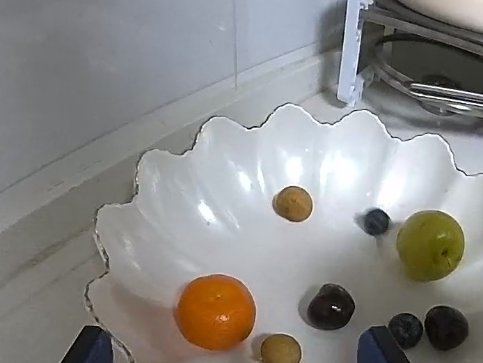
Q: From the camera's view, a person staring at the green fruit at (x=431, y=240) hears 'look at the orange fruit at (x=214, y=312)'. Which way do they turn, left or right?
A: Left.
Q: Were the green fruit at (x=431, y=240) swapped with the orange fruit at (x=214, y=312), would the green fruit at (x=431, y=240) move toward the right side of the frame?
A: No.
Q: A graduated filter darkens the photo progressively toward its top edge. Which of the green fruit at (x=431, y=240) or the orange fruit at (x=214, y=312) gets darkened more?
A: The green fruit.
